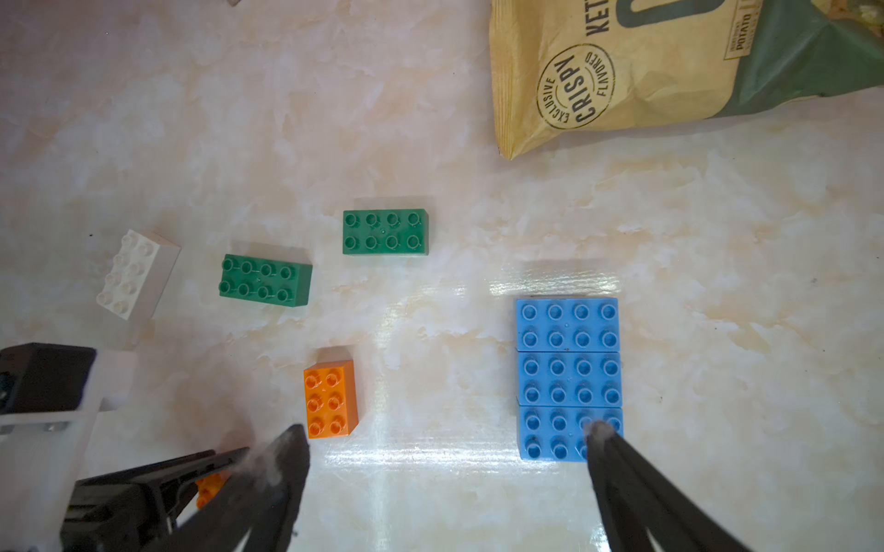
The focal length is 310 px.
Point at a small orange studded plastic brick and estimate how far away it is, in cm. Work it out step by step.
Position in the image: (329, 384)
Opposite edges: (306, 401), (355, 397)
Span in the image = √((355 − 306)² + (401 − 397)²) = 49 px
True span ≈ 3.5 cm
Distance = focal length × true span ÷ span in the image = 310 × 3.5 ÷ 49 = 22.1 cm
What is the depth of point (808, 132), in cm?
22.9
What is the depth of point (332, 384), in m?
0.23
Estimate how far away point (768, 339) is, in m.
0.22
